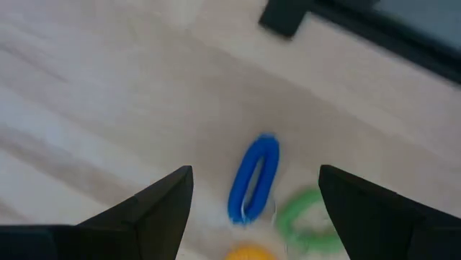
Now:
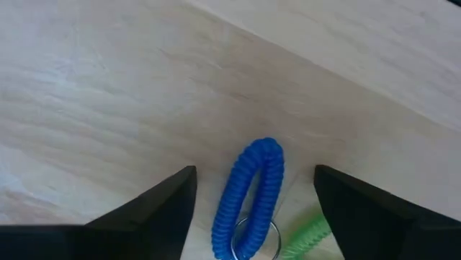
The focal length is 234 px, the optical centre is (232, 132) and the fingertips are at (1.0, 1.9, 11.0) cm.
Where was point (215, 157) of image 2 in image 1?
[229, 146]
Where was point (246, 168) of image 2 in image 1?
[253, 157]
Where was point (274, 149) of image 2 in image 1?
[273, 144]
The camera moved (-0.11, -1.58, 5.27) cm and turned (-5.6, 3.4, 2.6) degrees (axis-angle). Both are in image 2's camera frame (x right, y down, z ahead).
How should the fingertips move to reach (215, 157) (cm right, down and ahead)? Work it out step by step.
In image 1: (229, 146)
Lens distortion: small
With the camera's turn undone = (229, 146) rotated by (5.6, -3.4, -2.6) degrees = (215, 124)
Shift in y = 124 - 157 = -33 px
Pixels from centre = 124 - 132 = -8 px
Depth = (focal length · move down - pixels from centre · move ahead) / shift = (234 · (-1.58) - (-8) · 5.27) / (-33) = (-369.72 - (-42.16)) / (-33) = -327.56 / (-33) = 9.9 cm
Right of the camera = (x - centre x) · depth / focal length = (215 - 232) · 9.9 / 234 = -0.7 cm
Down from the camera = (y - centre y) · depth / focal length = (157 - 132) · 9.9 / 234 = 1.1 cm
Offset = (right, down, depth) - fingertips = (-0.7, 1.1, 9.9) - (1.0, 1.9, 11.0) = (-1.7, -0.8, -1.1) cm
Between the fingers? maybe
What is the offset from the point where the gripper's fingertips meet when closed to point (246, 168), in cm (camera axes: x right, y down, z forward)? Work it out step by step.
In image 1: (253, 157)
Lens distortion: small
With the camera's turn undone = (253, 157) rotated by (5.6, -3.4, -2.6) degrees = (240, 133)
Shift in y = 133 - 168 = -35 px
Pixels from centre = 133 - 132 = 1 px
Depth = (focal length · move down - pixels from centre · move ahead) / shift = (234 · (-1.58) - 1 · 5.27) / (-35) = (-369.72 - 5.27) / (-35) = -374.99 / (-35) = 10.7 cm
Right of the camera = (x - centre x) · depth / focal length = (246 - 232) · 10.7 / 234 = 0.6 cm
Down from the camera = (y - centre y) · depth / focal length = (168 - 132) · 10.7 / 234 = 1.6 cm
Offset = (right, down, depth) - fingertips = (0.6, 1.6, 10.7) - (1.0, 1.9, 11.0) = (-0.4, -0.3, -0.3) cm
Between the fingers? yes
